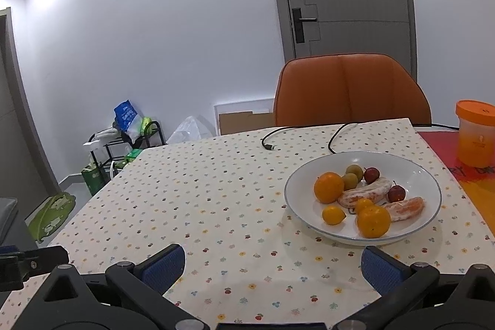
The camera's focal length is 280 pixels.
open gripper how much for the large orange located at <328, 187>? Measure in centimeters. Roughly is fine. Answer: 4 centimeters.
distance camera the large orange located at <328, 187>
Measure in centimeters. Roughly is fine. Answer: 36 centimeters.
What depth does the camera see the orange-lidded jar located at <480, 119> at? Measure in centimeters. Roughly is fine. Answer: 36 centimeters.
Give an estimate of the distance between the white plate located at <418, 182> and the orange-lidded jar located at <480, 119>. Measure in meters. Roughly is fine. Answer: 0.18 meters.
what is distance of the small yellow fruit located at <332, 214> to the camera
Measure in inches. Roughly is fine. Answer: 13 inches.
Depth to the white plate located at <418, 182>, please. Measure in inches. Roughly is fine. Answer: 14 inches.
